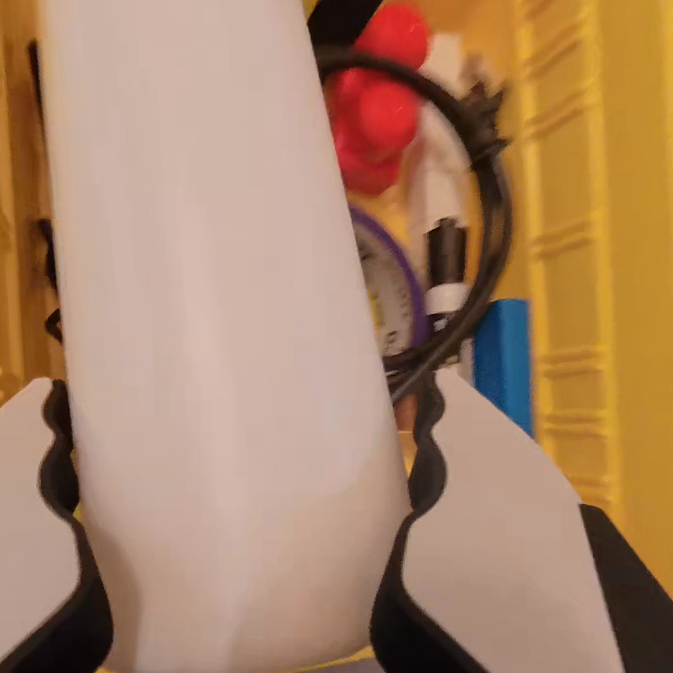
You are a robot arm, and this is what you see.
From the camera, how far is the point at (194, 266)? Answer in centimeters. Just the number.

10

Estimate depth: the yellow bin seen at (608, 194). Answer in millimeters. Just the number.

210

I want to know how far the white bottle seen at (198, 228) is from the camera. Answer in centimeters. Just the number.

11

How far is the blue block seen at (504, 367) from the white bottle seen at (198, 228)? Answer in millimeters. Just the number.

151

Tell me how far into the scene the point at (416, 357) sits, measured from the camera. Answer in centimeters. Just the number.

21

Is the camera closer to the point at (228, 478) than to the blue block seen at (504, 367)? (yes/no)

yes

